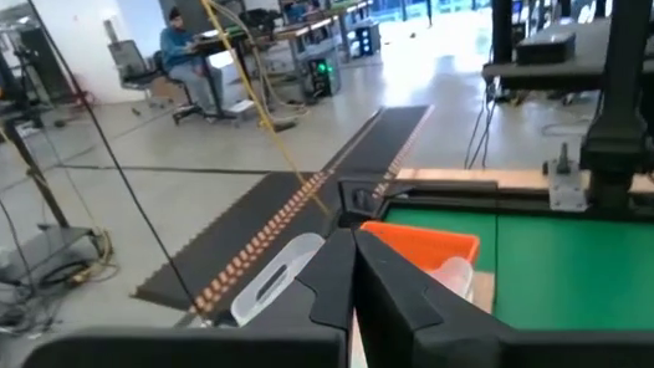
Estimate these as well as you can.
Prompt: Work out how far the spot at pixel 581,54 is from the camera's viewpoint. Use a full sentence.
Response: In this image, the depth of the spot at pixel 581,54 is roughly 1.01 metres.

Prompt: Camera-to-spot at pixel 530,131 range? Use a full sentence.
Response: The spot at pixel 530,131 is at a depth of 3.08 metres.

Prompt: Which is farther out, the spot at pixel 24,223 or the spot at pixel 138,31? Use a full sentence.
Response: Measured from the camera, the farther of the spot at pixel 24,223 and the spot at pixel 138,31 is the spot at pixel 138,31.

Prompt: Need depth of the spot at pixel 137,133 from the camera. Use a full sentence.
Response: The spot at pixel 137,133 appears at a camera distance of 5.07 metres.

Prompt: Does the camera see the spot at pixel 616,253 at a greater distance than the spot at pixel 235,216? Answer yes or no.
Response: No

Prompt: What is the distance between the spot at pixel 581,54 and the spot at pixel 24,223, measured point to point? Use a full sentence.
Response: The spot at pixel 581,54 and the spot at pixel 24,223 sit about 3.55 metres from each other.

